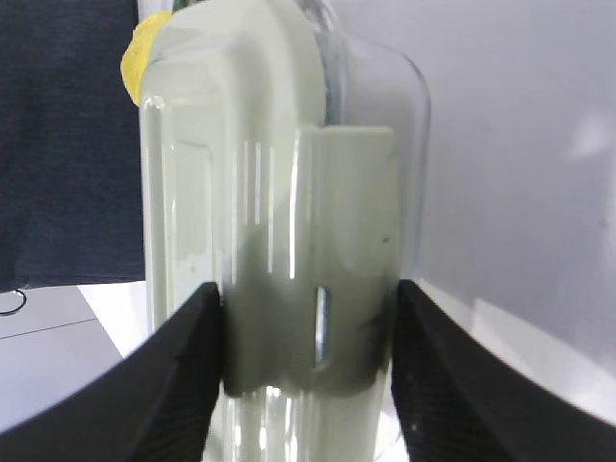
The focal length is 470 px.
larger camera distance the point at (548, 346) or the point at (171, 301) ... point at (171, 301)
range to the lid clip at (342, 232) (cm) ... 9.6
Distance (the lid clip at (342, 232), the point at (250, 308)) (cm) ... 2.7
